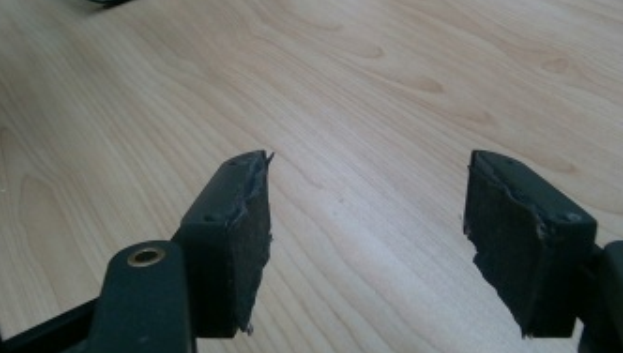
(1) Say the depth of the point at (x=353, y=318).
Solution: In camera coordinates, the point at (x=353, y=318) has a depth of 18.1 cm.
(2) Next: depth of the point at (x=383, y=87) minus depth of the point at (x=522, y=320).
Solution: The difference in camera distance, the point at (x=383, y=87) minus the point at (x=522, y=320), is 17.3 cm.
(3) How far does the camera sit from the point at (x=539, y=265)?
Solution: The estimated depth of the point at (x=539, y=265) from the camera is 6.9 cm.
